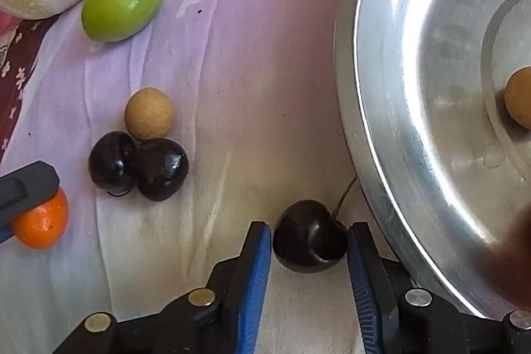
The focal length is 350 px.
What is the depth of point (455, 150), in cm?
12.9
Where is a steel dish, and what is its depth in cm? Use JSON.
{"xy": [356, 92], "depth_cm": 11.1}
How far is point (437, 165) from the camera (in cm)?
12.7
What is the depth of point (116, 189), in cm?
14.9
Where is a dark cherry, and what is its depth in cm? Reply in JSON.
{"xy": [308, 243], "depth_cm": 11.7}
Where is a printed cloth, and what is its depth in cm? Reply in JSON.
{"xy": [243, 58], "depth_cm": 15.9}
